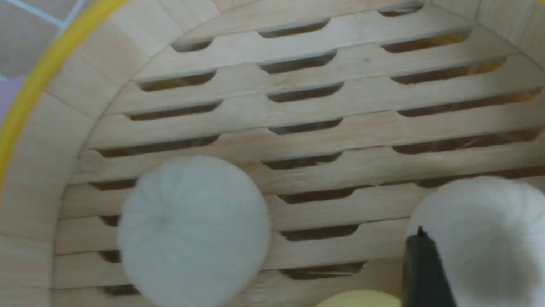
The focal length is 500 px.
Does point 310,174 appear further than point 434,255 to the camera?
Yes

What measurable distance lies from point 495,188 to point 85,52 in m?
0.15

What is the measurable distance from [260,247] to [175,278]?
3.0cm

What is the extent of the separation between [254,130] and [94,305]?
9.3 cm

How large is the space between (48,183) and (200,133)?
63 millimetres

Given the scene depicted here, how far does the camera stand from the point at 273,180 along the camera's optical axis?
0.20m

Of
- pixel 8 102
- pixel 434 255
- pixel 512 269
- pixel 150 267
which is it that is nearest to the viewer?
pixel 434 255

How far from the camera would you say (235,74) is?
0.694 feet

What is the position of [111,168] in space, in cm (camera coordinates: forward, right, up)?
(21.3, -6.6, -0.6)

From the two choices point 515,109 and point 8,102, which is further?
point 8,102

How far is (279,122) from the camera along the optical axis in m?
0.20

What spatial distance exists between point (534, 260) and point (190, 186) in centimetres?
10.7

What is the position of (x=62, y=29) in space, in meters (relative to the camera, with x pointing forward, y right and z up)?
(0.284, -0.114, 0.068)

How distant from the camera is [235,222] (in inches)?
6.70

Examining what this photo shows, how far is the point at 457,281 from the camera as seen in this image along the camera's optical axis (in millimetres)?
140

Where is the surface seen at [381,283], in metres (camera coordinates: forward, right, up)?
(0.180, 0.040, -0.047)

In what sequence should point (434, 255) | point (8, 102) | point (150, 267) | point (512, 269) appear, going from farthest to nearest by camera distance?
1. point (8, 102)
2. point (150, 267)
3. point (512, 269)
4. point (434, 255)

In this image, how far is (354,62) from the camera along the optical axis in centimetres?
20.2

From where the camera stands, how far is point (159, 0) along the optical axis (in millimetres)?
192

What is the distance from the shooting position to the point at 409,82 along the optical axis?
0.20 meters

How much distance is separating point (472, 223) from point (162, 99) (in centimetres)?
13.4

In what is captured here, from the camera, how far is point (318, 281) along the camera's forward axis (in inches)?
7.32

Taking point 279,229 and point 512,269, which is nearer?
point 512,269
